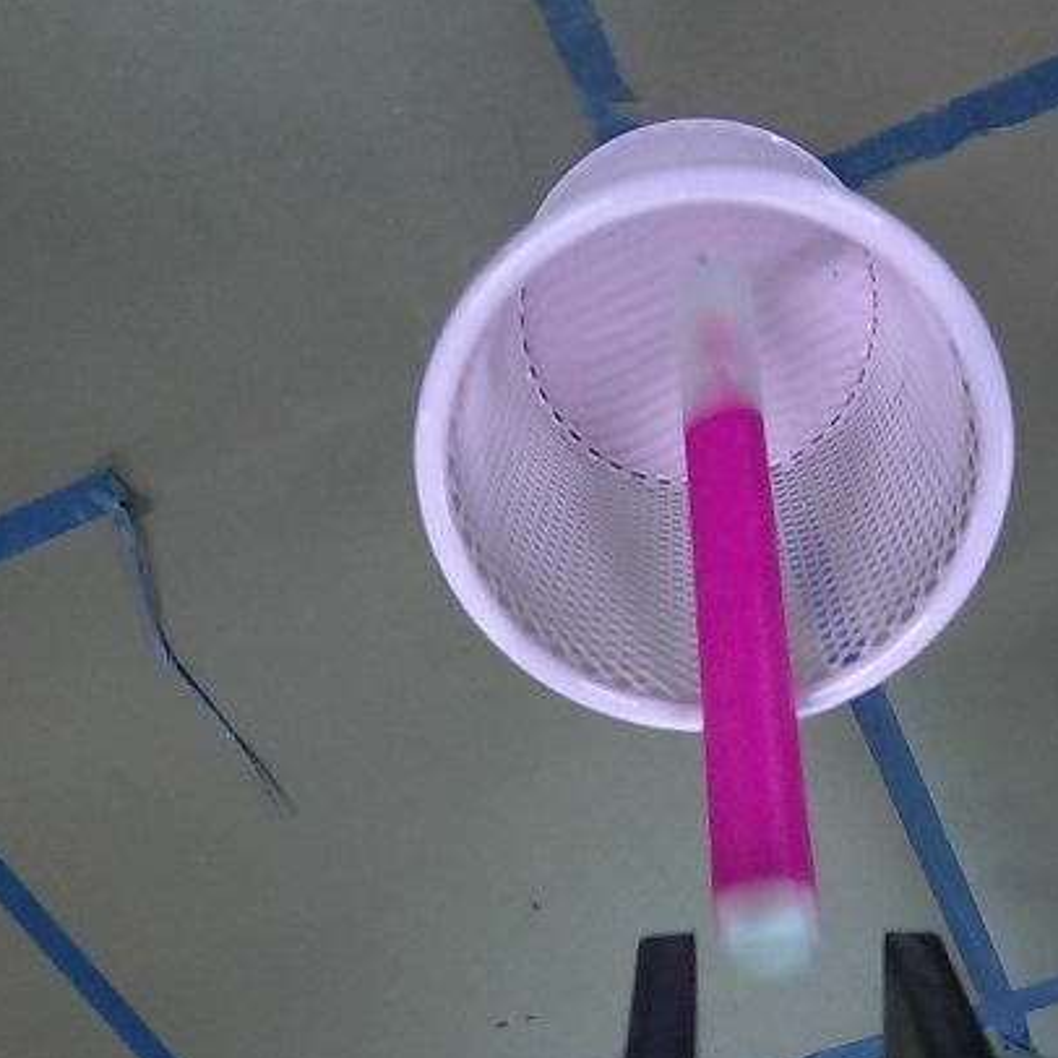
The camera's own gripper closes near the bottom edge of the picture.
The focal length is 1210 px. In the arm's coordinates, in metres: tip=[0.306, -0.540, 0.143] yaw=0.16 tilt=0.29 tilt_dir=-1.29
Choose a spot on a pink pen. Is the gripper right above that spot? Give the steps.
Pink pen: pixel (751, 730)
Spot straight below the gripper: (786, 982)
Offset right in the image ≈ -0.003 m
Offset up in the image ≈ 0.026 m
Image right, in the arm's axes = (cos(yaw), sin(yaw)) = (cos(0.16), sin(0.16)) = (0.987, 0.159)
Image up, in the arm's axes = (-sin(yaw), cos(yaw)) = (-0.159, 0.987)
Move = offset right × image right + offset up × image up = -0.003 × (0.987, 0.159) + 0.026 × (-0.159, 0.987) = (-0.007, 0.025) m
Target = tip + move = (0.306, -0.540) + (-0.007, 0.025) = (0.299, -0.515) m
Distance to move = √((-0.007)² + 0.025²) = 0.026 m
Lined up (within 0.02 m)? 0.026 ≥ 0.02, so no
